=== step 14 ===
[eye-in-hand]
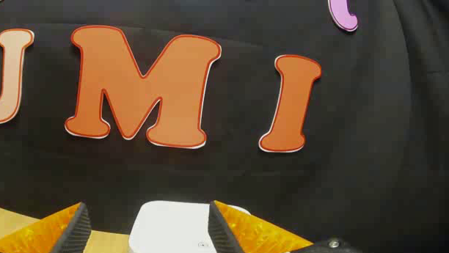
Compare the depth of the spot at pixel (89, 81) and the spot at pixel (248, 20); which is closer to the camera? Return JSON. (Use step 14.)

{"result": "spot at pixel (89, 81)"}

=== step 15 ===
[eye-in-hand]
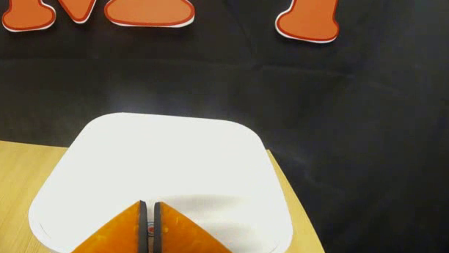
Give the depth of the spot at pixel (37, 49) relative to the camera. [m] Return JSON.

{"result_m": 0.305}

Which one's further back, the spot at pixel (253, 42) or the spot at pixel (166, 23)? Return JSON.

{"result": "spot at pixel (253, 42)"}

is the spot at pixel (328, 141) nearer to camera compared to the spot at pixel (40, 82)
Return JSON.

{"result": false}

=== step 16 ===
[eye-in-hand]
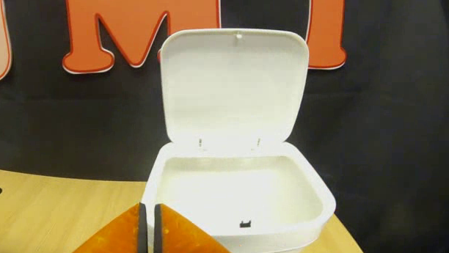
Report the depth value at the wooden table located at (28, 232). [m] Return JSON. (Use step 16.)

{"result_m": 0.343}

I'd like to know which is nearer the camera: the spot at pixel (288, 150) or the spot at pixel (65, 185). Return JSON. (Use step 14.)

{"result": "spot at pixel (65, 185)"}

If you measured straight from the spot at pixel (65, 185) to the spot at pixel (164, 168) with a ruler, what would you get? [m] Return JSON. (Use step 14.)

{"result_m": 0.257}

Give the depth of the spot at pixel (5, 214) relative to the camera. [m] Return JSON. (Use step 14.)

{"result_m": 0.458}

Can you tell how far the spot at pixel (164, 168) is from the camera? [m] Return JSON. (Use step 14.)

{"result_m": 0.534}

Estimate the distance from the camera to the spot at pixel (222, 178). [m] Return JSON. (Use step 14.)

{"result_m": 0.584}

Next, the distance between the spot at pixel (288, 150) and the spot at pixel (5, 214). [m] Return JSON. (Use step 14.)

{"result_m": 0.854}

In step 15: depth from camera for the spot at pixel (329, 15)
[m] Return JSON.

{"result_m": 0.382}

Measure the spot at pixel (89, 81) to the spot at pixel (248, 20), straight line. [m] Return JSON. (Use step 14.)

{"result_m": 0.388}

